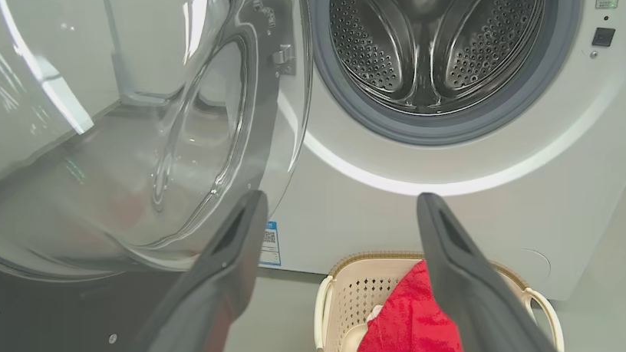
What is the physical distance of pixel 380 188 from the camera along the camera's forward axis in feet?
1.734

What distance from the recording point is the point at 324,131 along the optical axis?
1.702 ft

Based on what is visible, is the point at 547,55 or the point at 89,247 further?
the point at 547,55

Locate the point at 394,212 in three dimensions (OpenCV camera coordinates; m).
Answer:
(0.119, 0.054, 0.548)

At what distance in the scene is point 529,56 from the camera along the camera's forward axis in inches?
16.48

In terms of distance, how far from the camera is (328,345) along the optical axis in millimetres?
459

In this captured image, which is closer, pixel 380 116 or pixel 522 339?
pixel 522 339

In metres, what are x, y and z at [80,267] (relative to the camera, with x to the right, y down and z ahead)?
(-0.134, 0.052, 0.233)

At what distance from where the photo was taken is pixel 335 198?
0.556 meters

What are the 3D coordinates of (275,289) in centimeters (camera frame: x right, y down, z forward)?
(-6.0, 18.9, 65.6)

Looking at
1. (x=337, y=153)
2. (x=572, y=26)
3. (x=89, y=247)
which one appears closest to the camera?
(x=89, y=247)

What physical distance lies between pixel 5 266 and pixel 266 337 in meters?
0.441

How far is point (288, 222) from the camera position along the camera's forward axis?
601 mm

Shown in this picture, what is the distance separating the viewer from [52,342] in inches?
9.21

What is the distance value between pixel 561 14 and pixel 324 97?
295 millimetres

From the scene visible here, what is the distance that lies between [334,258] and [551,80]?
40.6 centimetres

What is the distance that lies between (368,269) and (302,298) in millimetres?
154

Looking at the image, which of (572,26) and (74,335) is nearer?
(74,335)

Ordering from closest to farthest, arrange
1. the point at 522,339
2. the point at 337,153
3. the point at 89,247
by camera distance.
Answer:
1. the point at 522,339
2. the point at 89,247
3. the point at 337,153

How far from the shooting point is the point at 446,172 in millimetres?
515

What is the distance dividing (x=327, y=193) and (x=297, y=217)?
2.74 inches

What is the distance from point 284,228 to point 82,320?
373mm

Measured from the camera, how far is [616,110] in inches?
15.91
